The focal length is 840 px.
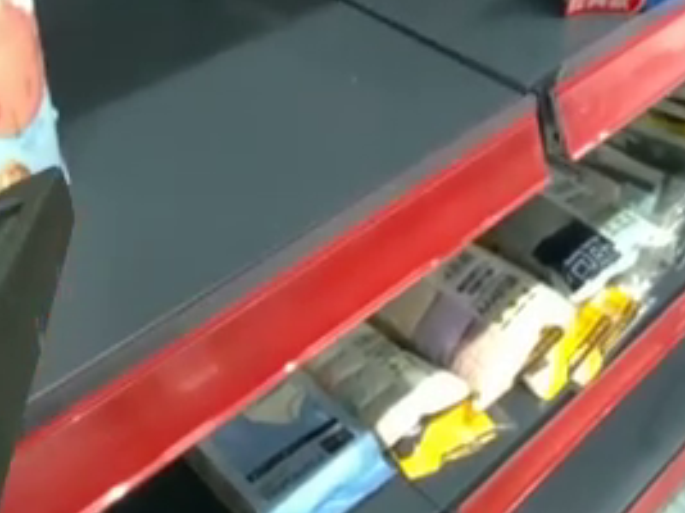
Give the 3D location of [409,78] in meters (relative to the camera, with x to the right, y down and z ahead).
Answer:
(0.033, -0.092, 0.437)

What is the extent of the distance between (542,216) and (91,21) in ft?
1.63

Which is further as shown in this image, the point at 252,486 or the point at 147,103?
the point at 252,486

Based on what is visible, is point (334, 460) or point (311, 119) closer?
point (311, 119)

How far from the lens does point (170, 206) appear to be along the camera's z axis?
36.4cm

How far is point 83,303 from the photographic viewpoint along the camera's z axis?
1.058 ft

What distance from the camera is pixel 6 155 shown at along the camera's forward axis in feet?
1.08

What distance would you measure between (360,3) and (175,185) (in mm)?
193

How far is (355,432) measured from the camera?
725 mm

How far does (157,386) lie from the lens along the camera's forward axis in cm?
31.7

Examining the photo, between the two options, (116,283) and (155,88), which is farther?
(155,88)

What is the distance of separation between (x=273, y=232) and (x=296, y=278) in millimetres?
21

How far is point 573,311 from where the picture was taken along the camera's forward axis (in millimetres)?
788

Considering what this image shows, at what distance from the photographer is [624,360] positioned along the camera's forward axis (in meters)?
0.84

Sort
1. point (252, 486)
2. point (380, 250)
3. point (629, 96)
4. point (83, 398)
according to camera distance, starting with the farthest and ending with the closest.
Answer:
point (252, 486) → point (629, 96) → point (380, 250) → point (83, 398)

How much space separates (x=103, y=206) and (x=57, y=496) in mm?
125

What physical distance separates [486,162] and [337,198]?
0.09 m

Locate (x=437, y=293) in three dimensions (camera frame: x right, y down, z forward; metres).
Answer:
(0.089, 0.036, 0.817)

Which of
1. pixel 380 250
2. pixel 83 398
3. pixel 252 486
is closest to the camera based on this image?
pixel 83 398

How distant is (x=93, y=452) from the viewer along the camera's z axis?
1.004ft

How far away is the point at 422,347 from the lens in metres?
0.81

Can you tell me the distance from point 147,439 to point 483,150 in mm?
205

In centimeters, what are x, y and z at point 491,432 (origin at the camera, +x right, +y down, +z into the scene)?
(13.3, 16.1, 77.6)
